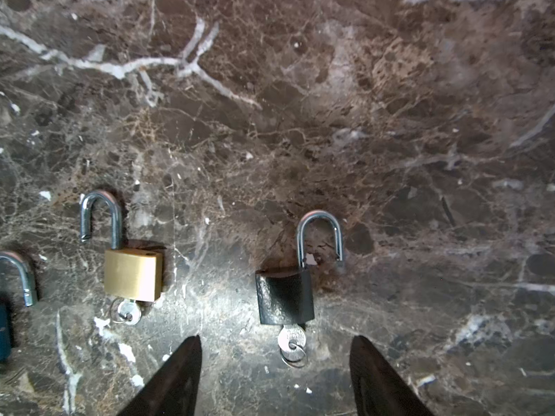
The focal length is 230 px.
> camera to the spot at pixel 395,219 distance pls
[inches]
The spot at pixel 395,219 sits about 5.3 inches away.
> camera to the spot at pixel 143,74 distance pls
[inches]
The spot at pixel 143,74 sits about 5.5 inches away.
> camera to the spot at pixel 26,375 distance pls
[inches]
The spot at pixel 26,375 sits about 6.4 inches away.
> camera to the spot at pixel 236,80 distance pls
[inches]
The spot at pixel 236,80 sits about 5.4 inches away.
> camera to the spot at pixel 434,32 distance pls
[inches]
The spot at pixel 434,32 sits about 4.9 inches away.
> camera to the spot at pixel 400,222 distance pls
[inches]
The spot at pixel 400,222 sits about 5.2 inches away.
